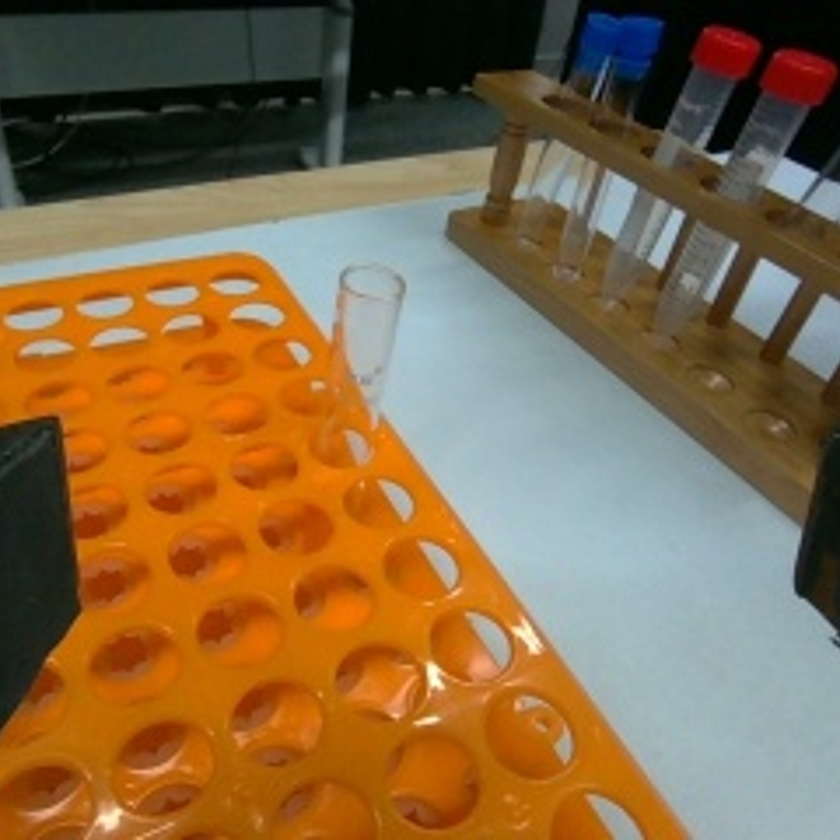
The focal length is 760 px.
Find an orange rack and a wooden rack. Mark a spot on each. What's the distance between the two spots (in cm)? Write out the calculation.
Orange rack: pixel (306, 684), depth ≈ 15.5 cm
Wooden rack: pixel (722, 376), depth ≈ 31.4 cm
Difference across the image ≈ 17.6 cm
Depth difference = 31.4 − 15.5 = 15.9 cm
Straight-line distance = √(difference across the image² + depth difference²) = √(17.6² + 15.9²) = 23.7 cm
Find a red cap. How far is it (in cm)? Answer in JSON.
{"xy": [726, 50], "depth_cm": 26.6}
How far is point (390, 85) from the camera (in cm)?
238.2
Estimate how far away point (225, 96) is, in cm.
214.6
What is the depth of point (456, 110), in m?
2.433
